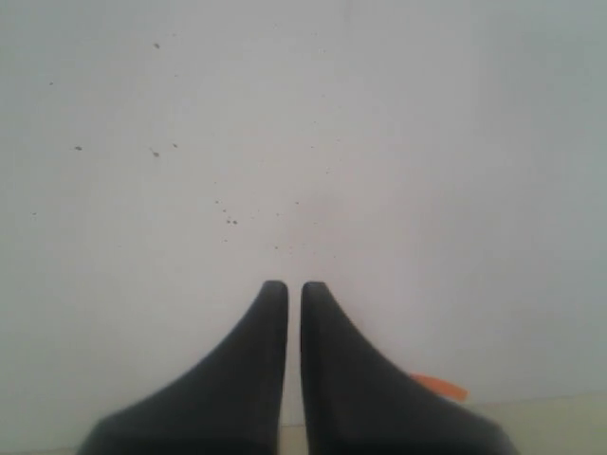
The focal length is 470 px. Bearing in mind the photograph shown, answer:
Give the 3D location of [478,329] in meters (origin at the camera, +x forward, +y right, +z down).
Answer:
(0.735, 0.276, 0.192)

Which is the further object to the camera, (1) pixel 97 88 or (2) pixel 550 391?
(2) pixel 550 391

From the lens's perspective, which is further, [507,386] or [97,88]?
[507,386]

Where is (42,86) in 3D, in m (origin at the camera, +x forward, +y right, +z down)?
(0.558, -0.307, -0.142)

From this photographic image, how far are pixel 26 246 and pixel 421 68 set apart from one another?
56.2 cm

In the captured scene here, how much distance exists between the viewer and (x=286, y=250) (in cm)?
65.7

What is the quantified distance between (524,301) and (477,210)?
17.4 cm

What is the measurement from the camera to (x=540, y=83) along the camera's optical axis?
0.675 m

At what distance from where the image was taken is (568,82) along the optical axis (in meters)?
0.683

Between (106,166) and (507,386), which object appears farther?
(507,386)

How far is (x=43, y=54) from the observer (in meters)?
0.552

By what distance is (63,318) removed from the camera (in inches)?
24.16

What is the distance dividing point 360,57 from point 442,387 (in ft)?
1.713

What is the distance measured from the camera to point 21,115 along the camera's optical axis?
0.559 meters

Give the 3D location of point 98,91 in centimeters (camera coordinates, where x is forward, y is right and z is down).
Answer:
(57.2, -24.7, -14.0)

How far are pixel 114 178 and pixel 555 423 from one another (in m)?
0.742

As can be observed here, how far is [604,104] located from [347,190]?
40.7cm

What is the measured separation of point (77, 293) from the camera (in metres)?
0.610

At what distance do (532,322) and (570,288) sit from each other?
0.080 metres

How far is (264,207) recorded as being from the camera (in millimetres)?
639

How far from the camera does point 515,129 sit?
0.680 m
